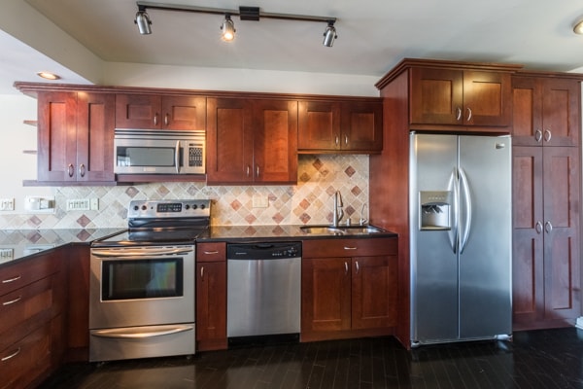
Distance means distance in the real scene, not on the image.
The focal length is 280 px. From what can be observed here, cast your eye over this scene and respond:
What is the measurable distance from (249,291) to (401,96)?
6.86 ft

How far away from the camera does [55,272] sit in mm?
1992

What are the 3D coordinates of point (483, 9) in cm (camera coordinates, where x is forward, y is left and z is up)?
(189, -131, 126)

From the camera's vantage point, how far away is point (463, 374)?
200 centimetres

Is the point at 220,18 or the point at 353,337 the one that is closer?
the point at 220,18

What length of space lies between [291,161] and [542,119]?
2.38 m

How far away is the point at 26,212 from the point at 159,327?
69.8 inches

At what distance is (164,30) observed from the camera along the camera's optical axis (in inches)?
84.7

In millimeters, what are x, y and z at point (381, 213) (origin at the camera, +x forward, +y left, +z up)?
(2775, -897, -189)

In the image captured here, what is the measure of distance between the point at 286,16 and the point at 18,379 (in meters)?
2.87

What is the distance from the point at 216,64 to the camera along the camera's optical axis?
9.11 ft

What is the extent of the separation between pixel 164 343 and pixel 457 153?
2.79m

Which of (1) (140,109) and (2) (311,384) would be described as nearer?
(2) (311,384)

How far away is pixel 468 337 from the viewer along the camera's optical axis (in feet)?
7.64

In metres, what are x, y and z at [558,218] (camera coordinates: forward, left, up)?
(2.61, -2.50, -0.22)

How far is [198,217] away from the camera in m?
2.77

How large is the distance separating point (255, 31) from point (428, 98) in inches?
59.0

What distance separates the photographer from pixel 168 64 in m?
2.78

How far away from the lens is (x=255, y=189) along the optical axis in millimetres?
2926

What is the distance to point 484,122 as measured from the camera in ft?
7.78

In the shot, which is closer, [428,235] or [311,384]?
[311,384]
